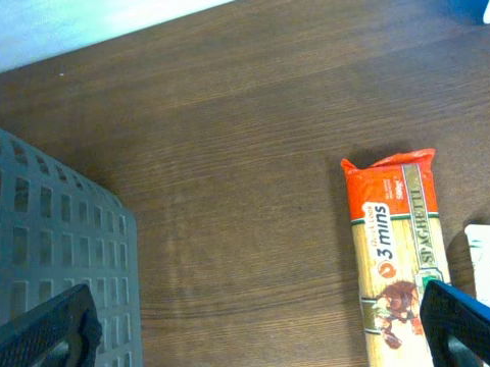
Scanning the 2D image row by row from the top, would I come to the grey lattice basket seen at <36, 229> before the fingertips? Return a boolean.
True.
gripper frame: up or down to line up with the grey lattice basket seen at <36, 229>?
Go down.
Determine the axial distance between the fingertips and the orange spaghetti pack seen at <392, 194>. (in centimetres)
That'd be 21.9 centimetres.
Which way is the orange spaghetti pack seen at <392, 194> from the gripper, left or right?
right
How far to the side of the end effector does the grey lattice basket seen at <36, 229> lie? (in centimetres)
Probably 15.7 centimetres left.
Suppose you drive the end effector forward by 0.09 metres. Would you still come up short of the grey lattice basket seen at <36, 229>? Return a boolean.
true
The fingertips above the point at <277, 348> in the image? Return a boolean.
True.
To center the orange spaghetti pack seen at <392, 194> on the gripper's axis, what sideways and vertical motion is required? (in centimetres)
Move 13.1 centimetres right and 8.0 centimetres down.
